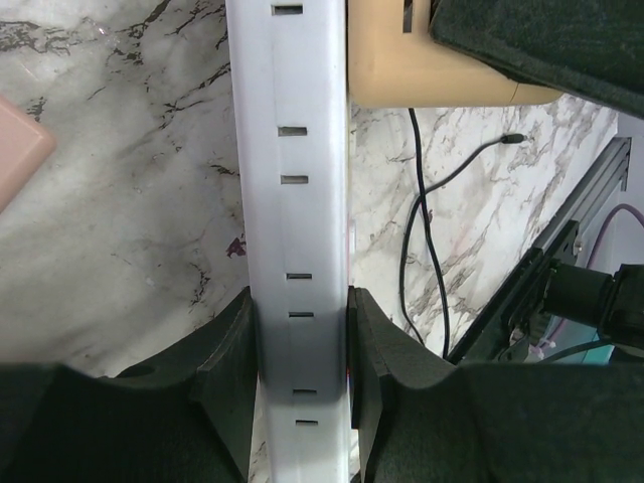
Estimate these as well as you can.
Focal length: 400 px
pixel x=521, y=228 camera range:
0.40 m
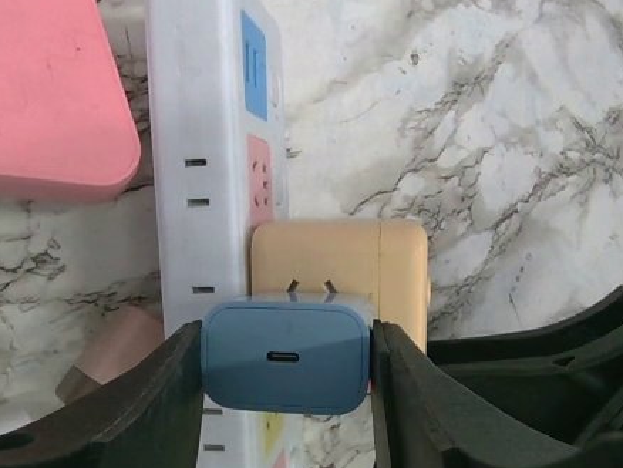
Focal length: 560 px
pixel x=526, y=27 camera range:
0.39 m
